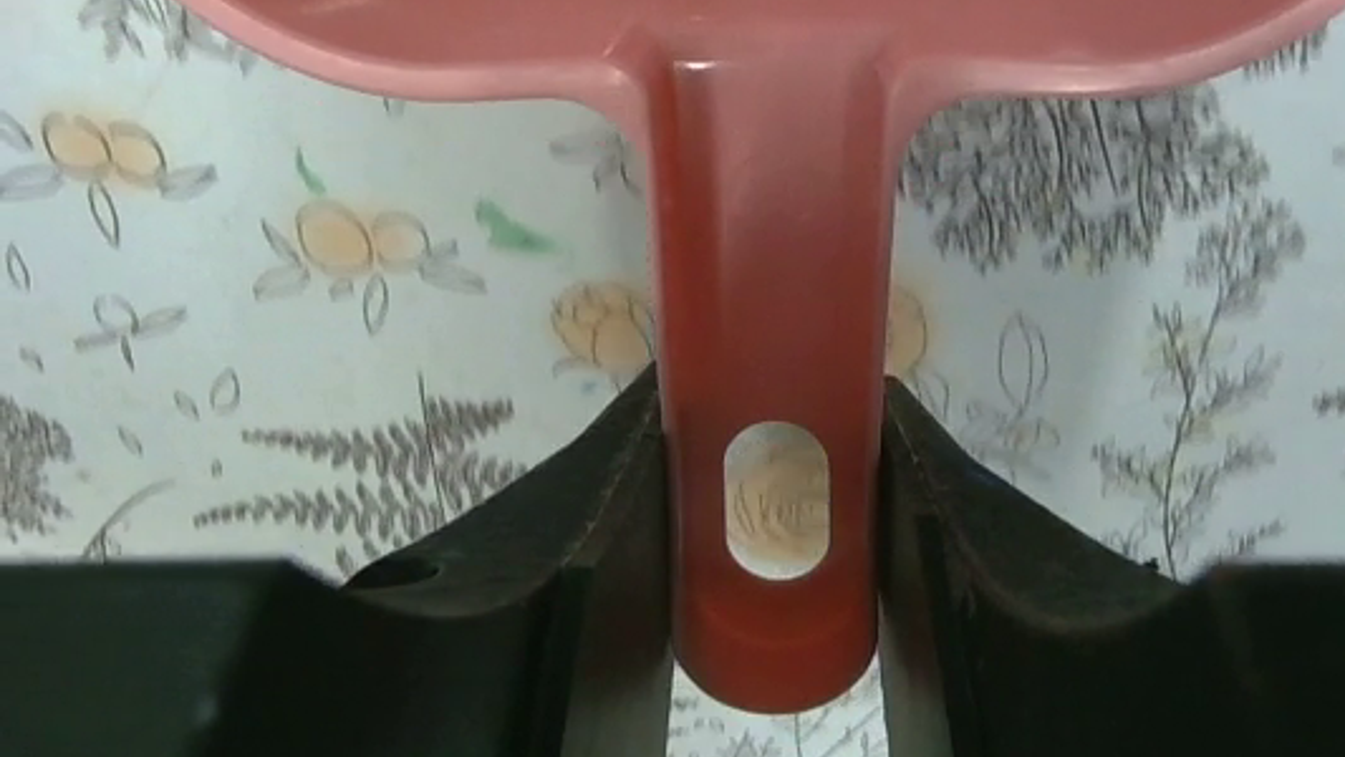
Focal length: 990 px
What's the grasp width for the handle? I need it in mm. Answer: 27
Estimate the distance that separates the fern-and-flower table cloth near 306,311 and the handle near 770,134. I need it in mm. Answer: 93
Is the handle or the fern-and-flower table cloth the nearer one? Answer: handle
